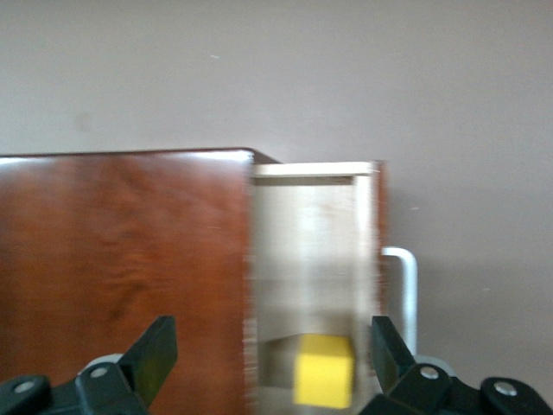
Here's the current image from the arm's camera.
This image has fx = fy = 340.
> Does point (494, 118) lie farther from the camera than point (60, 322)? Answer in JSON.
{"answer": true}
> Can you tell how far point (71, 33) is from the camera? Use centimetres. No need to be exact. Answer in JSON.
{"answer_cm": 51}
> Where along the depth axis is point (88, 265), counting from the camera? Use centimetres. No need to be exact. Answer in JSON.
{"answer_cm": 30}
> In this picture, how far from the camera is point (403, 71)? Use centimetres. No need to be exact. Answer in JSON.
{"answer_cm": 44}
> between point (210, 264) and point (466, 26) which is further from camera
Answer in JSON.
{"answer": "point (466, 26)"}
